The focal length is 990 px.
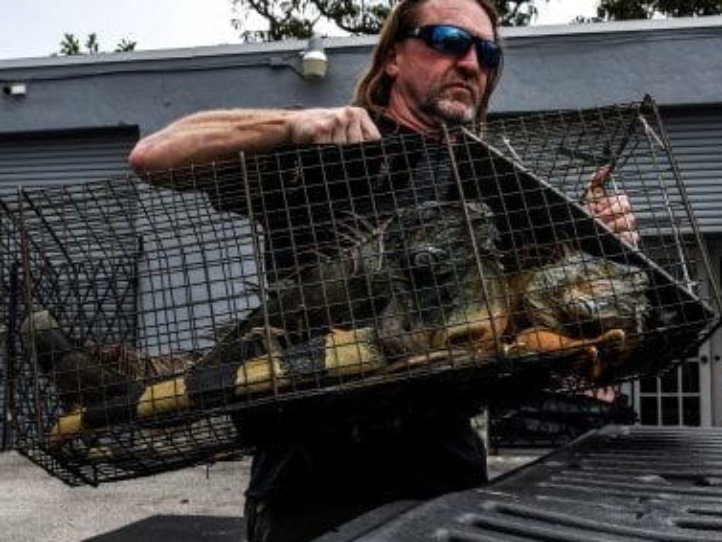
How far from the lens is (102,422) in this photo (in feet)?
5.29

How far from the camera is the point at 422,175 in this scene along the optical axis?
1763 millimetres

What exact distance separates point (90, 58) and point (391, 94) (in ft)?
28.9

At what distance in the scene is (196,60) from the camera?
1012cm

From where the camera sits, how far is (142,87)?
33.7 feet

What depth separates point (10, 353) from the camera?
189cm

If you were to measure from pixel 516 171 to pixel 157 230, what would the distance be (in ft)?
2.56

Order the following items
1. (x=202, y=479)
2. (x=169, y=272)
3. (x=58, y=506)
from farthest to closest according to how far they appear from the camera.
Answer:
(x=202, y=479) → (x=58, y=506) → (x=169, y=272)

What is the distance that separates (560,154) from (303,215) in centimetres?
59

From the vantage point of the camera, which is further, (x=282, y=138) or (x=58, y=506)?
(x=58, y=506)

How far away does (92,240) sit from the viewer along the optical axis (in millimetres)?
2095

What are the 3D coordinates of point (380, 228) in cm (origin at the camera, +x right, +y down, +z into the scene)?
(3, -7, 163)

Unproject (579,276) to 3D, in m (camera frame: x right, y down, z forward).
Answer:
(0.35, 0.01, 1.58)

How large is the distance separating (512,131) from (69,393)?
1.00 m

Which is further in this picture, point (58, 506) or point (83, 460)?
point (58, 506)

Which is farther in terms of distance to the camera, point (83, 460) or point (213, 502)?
point (213, 502)

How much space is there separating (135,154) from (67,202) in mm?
238

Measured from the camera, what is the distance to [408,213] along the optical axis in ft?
5.41

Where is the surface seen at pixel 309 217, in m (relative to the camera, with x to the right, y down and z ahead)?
(-0.09, -0.10, 1.79)

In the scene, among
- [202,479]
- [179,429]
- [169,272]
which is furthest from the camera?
[202,479]

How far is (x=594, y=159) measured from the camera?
2.19 m

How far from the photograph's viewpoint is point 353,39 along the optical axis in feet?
31.8

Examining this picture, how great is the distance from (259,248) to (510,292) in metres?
0.46
